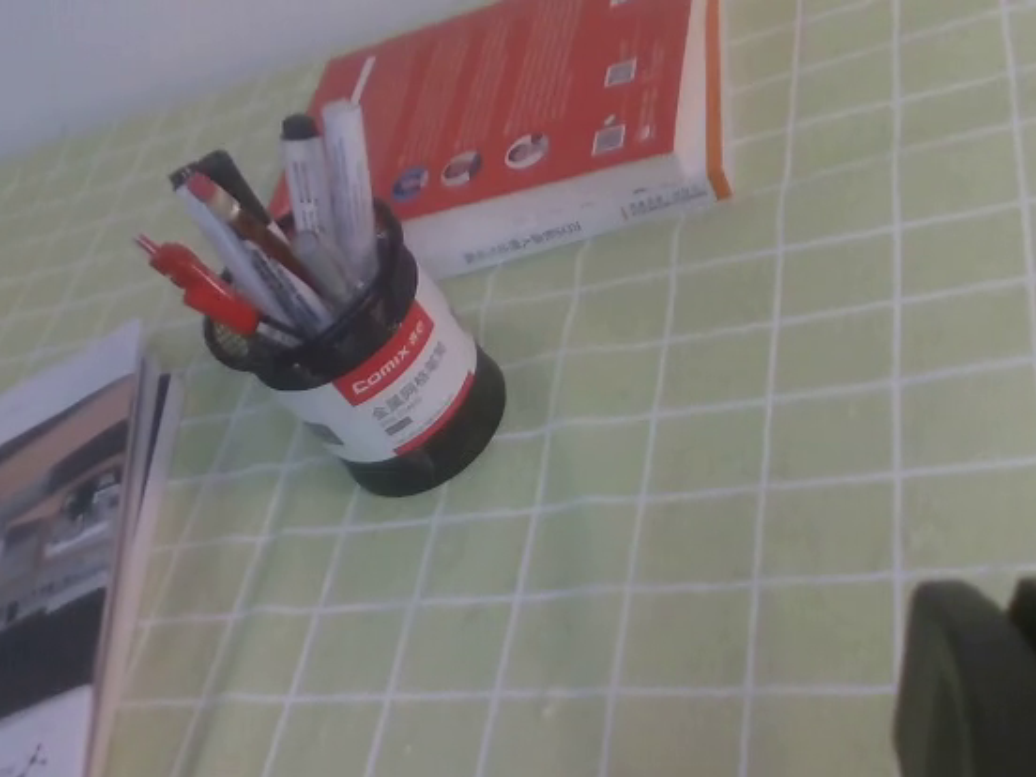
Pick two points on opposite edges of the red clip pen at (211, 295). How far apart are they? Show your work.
Real span ~ 6.6 cm
Edges: (137, 237), (272, 342)
Span in the image = sqrt((272 - 137)**2 + (342 - 237)**2) = 171 px
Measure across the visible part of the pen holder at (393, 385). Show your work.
Real span ~ 7.5 cm
Edges: (300, 418), (451, 313)
Span in the image = sqrt((451 - 300)**2 + (418 - 313)**2) = 184 px
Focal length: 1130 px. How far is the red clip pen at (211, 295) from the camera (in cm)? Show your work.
Depth = focal length * real span / span in the image = 1130 * 6.6 / 171 = 43.6 cm
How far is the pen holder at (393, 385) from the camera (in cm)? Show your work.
Depth = focal length * real span / span in the image = 1130 * 7.5 / 184 = 46.1 cm
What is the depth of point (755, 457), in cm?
42.7
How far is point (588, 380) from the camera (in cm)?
48.8
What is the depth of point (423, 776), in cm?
40.8
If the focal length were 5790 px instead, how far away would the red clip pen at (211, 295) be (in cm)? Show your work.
Depth = focal length * real span / span in the image = 5790 * 6.6 / 171 = 223.5 cm
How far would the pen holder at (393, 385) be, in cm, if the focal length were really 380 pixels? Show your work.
Depth = focal length * real span / span in the image = 380 * 7.5 / 184 = 15.5 cm
